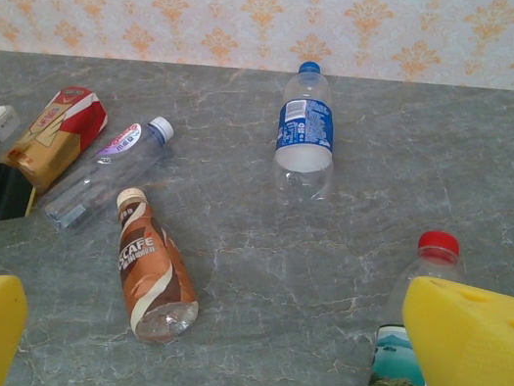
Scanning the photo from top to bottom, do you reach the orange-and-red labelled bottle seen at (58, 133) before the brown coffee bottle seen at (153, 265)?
yes
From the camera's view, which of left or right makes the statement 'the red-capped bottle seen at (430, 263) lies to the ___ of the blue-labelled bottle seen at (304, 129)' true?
right
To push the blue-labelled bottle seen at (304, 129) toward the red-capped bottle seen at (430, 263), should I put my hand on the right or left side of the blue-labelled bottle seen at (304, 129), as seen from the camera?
left
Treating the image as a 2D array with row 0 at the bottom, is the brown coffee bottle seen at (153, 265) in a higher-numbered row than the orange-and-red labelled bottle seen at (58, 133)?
no
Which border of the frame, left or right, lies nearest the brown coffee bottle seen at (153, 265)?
left
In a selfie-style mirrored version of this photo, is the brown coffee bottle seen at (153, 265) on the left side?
no
